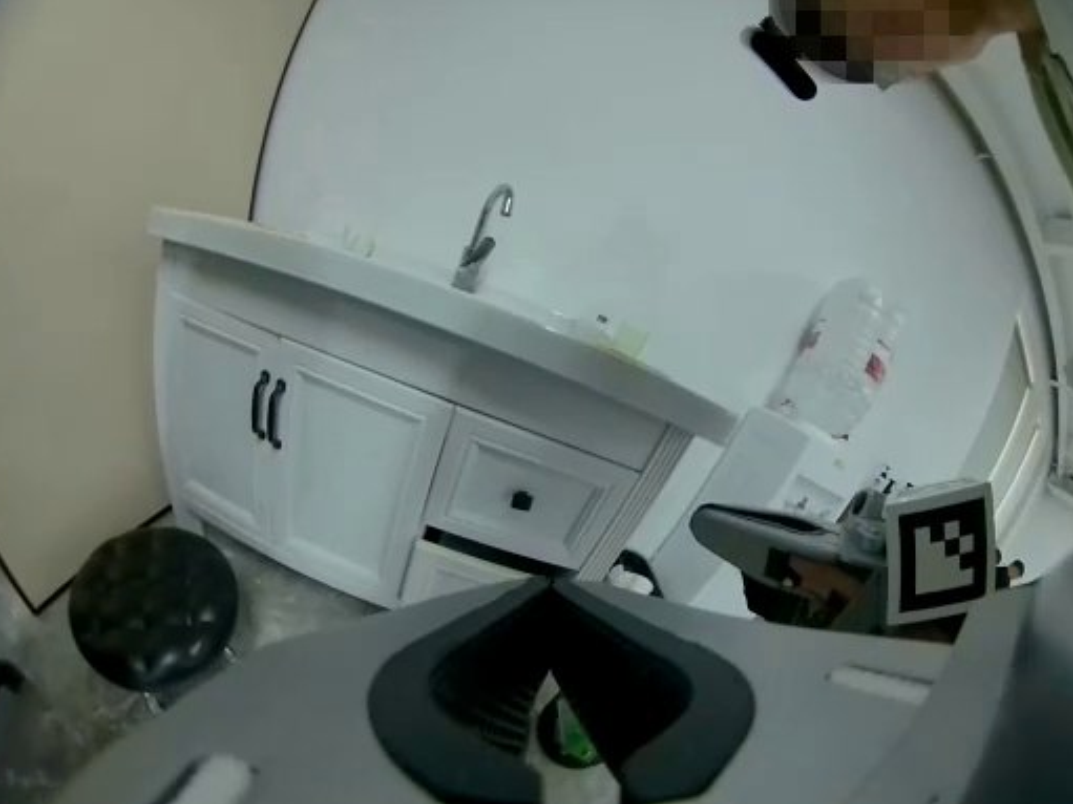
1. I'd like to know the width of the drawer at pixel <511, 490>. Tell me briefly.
From the image, the width of the drawer at pixel <511, 490> is estimated at 11.0 inches.
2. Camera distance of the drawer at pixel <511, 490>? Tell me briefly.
The camera sees the drawer at pixel <511, 490> at a depth of 18.5 inches.
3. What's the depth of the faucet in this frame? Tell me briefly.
From the lens, the faucet is about 25.4 inches away.
